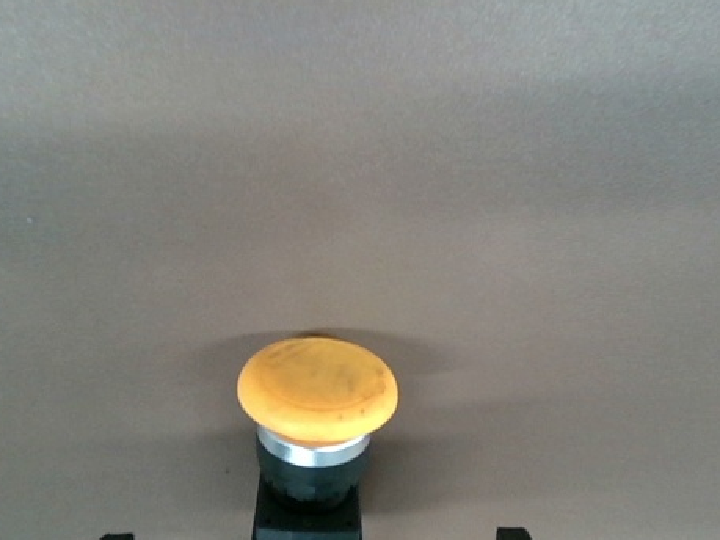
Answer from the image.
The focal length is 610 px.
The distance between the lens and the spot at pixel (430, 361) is 0.173 meters.
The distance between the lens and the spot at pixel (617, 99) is 0.154 meters.
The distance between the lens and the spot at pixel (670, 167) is 0.160 meters.
